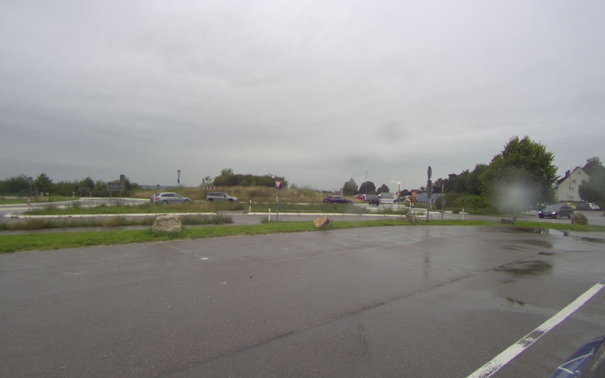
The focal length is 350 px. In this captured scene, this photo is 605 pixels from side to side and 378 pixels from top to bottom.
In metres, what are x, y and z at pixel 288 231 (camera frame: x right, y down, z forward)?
(-0.52, 1.44, 12.46)

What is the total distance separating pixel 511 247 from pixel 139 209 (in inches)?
1163

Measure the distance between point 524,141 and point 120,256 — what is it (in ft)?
82.8

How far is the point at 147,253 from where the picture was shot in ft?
24.5

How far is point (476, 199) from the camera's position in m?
50.4

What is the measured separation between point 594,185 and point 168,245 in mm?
92326

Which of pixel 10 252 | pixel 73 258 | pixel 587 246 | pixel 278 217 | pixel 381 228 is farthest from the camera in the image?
pixel 278 217

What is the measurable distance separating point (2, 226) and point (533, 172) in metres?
30.6

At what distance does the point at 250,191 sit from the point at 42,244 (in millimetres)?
45107

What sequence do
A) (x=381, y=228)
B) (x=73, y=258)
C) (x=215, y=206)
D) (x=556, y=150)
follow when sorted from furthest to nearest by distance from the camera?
(x=215, y=206) → (x=556, y=150) → (x=381, y=228) → (x=73, y=258)

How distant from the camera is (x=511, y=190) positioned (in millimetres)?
25992

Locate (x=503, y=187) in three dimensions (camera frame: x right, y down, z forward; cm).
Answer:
(1334, -9, 2426)

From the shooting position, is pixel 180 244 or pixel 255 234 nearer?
pixel 180 244

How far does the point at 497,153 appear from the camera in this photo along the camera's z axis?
25189mm

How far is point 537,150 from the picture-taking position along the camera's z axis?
75.0 ft

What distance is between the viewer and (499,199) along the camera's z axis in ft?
79.9

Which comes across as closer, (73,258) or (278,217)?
(73,258)

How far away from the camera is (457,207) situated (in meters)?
48.0

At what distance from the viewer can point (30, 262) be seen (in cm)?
630

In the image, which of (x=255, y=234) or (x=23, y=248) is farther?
(x=255, y=234)

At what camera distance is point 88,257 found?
6965 millimetres

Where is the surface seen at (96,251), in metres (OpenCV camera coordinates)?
(-4.55, 1.32, 7.56)

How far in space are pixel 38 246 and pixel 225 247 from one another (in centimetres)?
433
